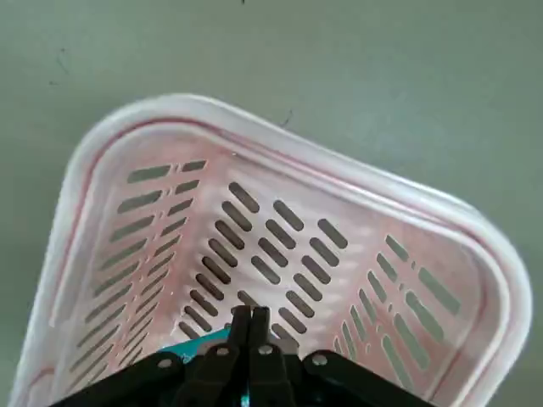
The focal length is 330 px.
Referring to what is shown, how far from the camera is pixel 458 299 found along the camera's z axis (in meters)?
0.157

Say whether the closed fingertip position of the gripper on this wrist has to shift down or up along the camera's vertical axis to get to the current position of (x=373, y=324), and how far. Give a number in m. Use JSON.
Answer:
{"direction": "down", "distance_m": 0.030}

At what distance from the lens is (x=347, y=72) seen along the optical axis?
10.16 inches

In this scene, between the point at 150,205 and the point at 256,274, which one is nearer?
the point at 150,205

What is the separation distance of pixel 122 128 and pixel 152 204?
7.6 cm

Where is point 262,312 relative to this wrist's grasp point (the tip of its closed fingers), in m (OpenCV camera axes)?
(0.004, -0.008, -0.012)

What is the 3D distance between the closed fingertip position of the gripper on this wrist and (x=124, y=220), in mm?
84

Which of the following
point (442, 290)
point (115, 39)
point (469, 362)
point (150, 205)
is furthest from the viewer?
point (115, 39)

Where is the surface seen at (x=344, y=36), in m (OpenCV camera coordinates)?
(0.055, -0.131, 0.252)

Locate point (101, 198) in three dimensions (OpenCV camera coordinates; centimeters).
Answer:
(-7.5, -0.3, 14.2)

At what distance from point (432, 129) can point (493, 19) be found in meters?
0.087

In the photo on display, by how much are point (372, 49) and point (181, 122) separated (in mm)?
191

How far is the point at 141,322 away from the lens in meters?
0.269

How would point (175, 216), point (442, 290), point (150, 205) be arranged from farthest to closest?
point (175, 216), point (150, 205), point (442, 290)

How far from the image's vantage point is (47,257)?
14.1 centimetres

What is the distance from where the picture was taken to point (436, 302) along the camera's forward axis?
6.84 inches

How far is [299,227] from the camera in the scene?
287mm

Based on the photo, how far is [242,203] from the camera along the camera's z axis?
28.6cm

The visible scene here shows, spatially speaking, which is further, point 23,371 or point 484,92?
point 484,92

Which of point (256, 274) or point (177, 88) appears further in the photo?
point (256, 274)

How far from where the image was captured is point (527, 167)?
26.2 cm

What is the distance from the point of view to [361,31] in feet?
0.823

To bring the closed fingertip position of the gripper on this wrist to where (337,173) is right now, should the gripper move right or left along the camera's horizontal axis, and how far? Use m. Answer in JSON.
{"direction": "right", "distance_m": 0.033}

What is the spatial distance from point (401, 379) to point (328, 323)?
0.405ft

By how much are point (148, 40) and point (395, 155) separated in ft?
0.729

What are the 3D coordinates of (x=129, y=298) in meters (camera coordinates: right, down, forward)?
(-0.098, 0.064, 0.224)

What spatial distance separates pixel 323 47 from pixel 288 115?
0.059 metres
